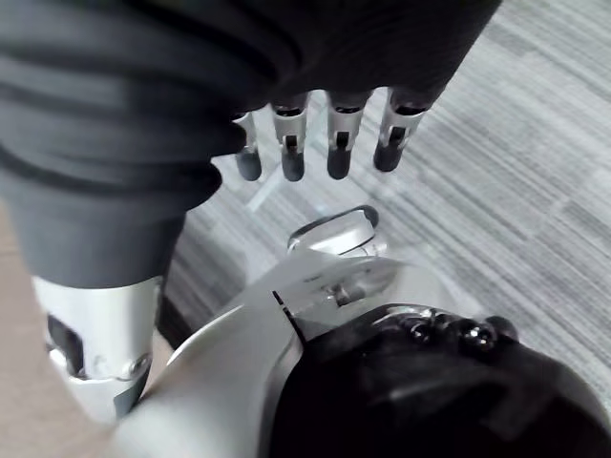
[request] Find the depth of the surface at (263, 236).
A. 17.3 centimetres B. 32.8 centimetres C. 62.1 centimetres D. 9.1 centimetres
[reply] C. 62.1 centimetres
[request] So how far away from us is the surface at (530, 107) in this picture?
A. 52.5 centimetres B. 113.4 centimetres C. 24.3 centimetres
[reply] A. 52.5 centimetres
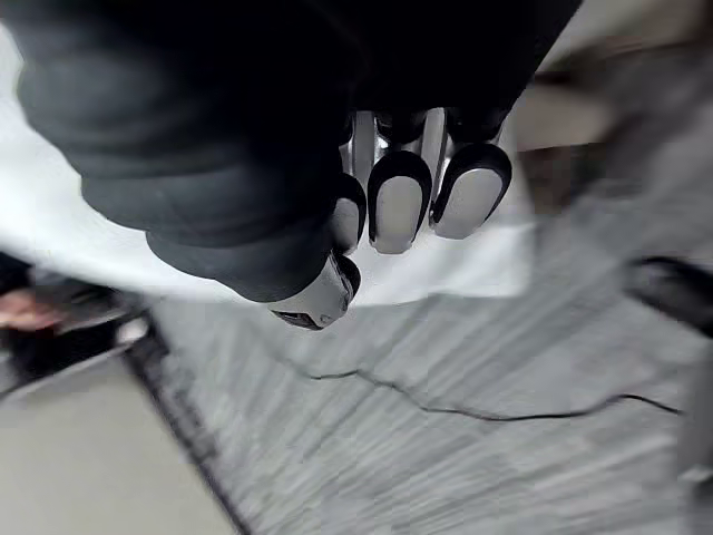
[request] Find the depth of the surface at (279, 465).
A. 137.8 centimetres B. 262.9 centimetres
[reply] A. 137.8 centimetres
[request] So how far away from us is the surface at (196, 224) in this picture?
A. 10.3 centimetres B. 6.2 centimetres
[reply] B. 6.2 centimetres
